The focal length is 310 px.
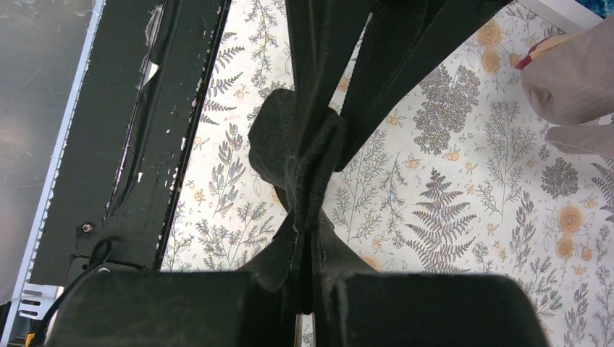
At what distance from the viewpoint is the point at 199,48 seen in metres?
0.36

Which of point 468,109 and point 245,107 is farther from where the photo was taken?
point 468,109

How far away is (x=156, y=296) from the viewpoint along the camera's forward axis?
33mm

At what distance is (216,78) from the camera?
0.37 m

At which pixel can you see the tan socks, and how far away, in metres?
[571,90], 0.272 metres

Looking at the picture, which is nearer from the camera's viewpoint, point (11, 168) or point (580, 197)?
point (11, 168)

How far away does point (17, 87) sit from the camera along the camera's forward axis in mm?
331

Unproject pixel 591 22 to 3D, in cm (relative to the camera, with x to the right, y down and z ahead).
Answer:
(38.9, -21.4, 43.0)

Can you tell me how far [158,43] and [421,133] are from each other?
0.34 metres

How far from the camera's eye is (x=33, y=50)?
33.4cm

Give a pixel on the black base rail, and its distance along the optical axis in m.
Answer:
(145, 108), 0.352 m

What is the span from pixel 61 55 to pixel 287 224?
37.4 centimetres

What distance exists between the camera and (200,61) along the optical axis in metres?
0.36

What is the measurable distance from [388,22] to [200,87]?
306 millimetres

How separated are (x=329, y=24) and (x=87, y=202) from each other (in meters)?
0.36

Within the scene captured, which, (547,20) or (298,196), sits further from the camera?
(547,20)

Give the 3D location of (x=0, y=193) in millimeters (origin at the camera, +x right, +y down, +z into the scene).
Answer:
(-328, 17, 328)

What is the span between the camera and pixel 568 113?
0.908ft

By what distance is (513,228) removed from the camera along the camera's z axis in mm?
429

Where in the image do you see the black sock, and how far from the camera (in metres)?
(289, 148), 0.127 metres
